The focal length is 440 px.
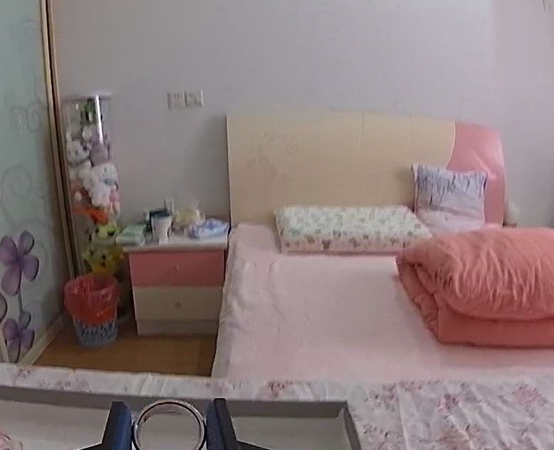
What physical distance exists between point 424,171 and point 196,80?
120.3 centimetres

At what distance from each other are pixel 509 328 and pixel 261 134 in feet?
4.802

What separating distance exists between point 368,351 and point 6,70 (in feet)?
5.883

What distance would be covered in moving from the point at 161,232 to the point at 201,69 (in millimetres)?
852

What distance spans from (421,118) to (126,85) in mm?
1509

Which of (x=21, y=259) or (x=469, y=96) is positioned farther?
(x=469, y=96)

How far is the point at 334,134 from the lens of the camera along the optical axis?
2.151 meters

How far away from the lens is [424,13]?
209.7 cm

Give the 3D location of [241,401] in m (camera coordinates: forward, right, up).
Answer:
(0.302, -0.023, -0.127)

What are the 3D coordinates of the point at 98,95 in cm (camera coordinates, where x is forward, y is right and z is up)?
(195.3, -82.3, 66.0)

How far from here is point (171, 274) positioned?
1940mm

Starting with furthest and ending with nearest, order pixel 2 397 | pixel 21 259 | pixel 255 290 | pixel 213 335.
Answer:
pixel 213 335 → pixel 21 259 → pixel 255 290 → pixel 2 397

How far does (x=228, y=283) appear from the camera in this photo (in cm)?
155.8

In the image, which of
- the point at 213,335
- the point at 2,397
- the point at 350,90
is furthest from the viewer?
the point at 350,90

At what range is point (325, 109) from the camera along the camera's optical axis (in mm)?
2182

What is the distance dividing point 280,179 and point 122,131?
836 millimetres

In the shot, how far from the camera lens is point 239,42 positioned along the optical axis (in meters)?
2.089

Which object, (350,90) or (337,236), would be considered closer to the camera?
(337,236)

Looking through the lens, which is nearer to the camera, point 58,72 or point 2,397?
point 2,397

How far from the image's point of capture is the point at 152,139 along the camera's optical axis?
2159 millimetres

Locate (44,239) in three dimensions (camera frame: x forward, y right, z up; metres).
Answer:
(1.914, -1.111, -0.044)

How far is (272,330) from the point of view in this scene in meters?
1.159

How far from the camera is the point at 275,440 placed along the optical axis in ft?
0.961
